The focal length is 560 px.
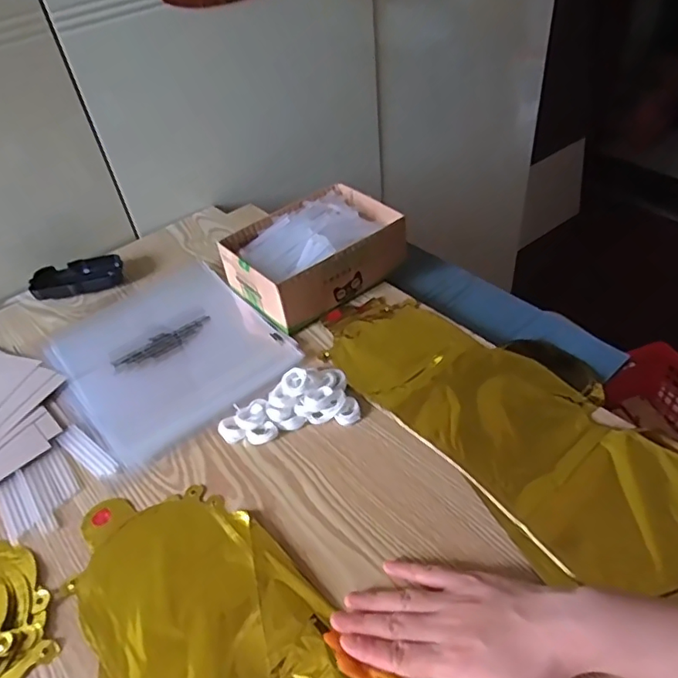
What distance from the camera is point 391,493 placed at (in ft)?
1.538

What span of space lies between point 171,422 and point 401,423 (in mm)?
226

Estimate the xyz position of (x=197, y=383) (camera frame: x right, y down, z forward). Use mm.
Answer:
(-148, 46, 584)

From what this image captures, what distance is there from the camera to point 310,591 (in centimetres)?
41.0

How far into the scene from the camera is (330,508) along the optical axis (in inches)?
18.27

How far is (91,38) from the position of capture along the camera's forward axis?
0.662 meters

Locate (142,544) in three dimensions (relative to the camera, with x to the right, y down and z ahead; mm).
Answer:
(-159, 166, 453)

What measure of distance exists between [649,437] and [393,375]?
0.774ft

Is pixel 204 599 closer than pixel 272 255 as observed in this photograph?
Yes

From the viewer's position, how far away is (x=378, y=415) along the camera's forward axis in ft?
1.730

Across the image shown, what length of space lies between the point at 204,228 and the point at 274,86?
245 mm

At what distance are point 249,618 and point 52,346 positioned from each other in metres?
0.407

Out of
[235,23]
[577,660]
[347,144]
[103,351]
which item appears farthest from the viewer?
[347,144]

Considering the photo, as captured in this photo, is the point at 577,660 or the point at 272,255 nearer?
the point at 577,660

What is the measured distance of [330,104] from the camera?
35.73 inches

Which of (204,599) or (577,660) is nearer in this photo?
(577,660)

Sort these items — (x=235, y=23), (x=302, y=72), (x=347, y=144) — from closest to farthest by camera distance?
1. (x=235, y=23)
2. (x=302, y=72)
3. (x=347, y=144)

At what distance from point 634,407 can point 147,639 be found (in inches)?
33.96

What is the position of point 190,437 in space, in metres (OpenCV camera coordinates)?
(-0.142, 0.094, 0.533)

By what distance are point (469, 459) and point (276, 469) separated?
0.552 feet

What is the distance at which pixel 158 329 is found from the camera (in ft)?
2.112

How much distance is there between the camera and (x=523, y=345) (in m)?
0.603

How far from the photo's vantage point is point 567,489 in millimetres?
451
